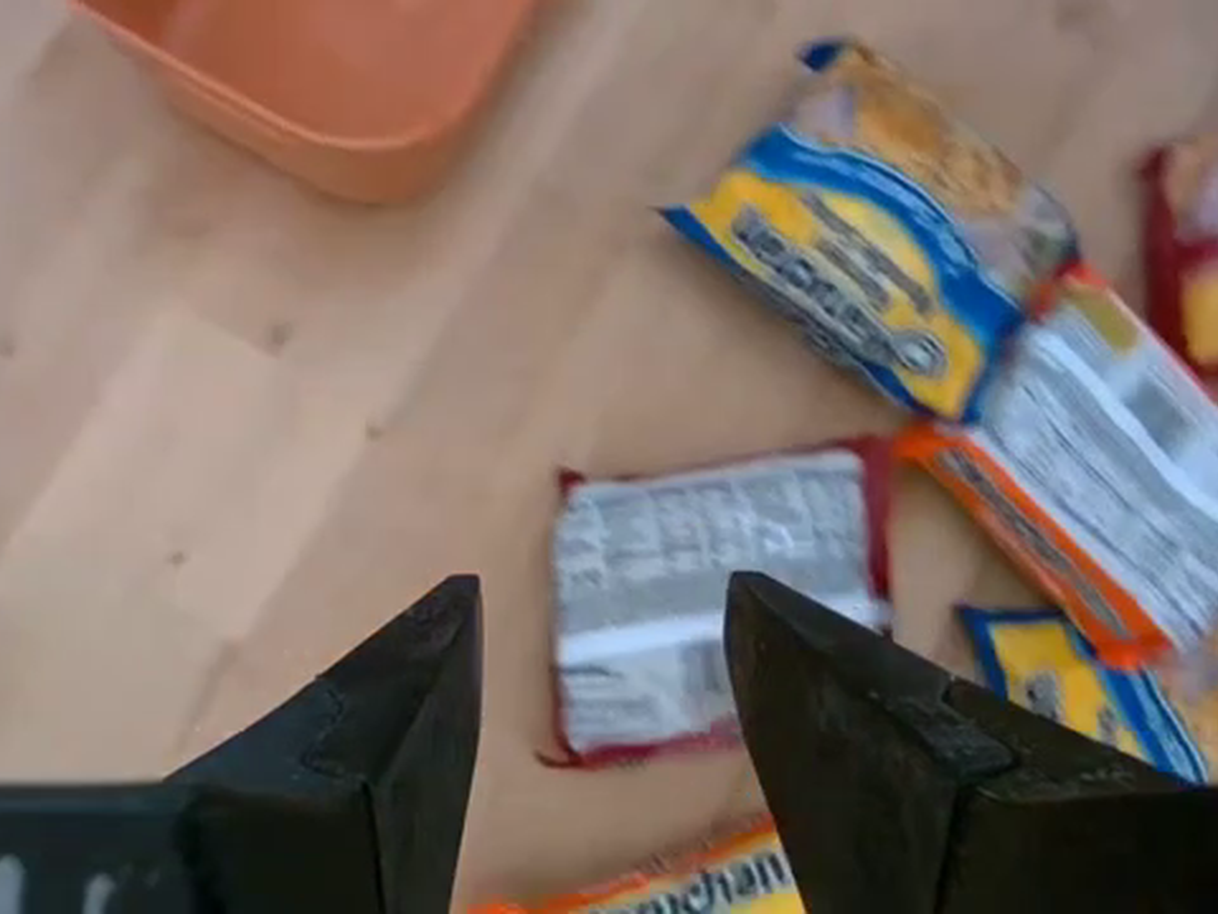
Question: The camera is staying still. Which way should the orange bin at (x=343, y=85) move so it's centred from side to side in the photo? Answer in JSON.
Answer: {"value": "right"}

Question: Which horizontal direction must the packet at (x=891, y=232) itself travel to be centred in the picture? Answer in JSON.
Answer: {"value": "left"}

Question: In the image, going from the packet at (x=891, y=232) to the orange bin at (x=343, y=85), is the direction up or down? Answer in JSON.
Answer: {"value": "up"}

Question: Suppose the fingers open to 30 cm. Is the packet at (x=891, y=232) too wide to slip between them? Answer in JSON.
Answer: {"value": false}

